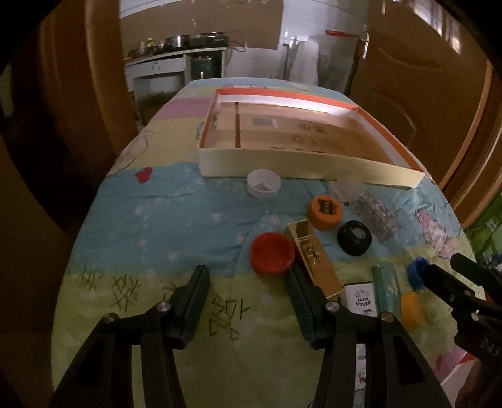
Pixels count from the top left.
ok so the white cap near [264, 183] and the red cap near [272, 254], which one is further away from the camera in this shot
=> The white cap is deeper.
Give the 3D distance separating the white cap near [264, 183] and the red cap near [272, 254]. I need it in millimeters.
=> Around 70 mm.
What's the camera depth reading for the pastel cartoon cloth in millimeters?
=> That's 147 mm.
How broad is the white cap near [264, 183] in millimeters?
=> 30 mm or so.
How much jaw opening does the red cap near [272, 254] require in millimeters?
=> Roughly 29 mm.
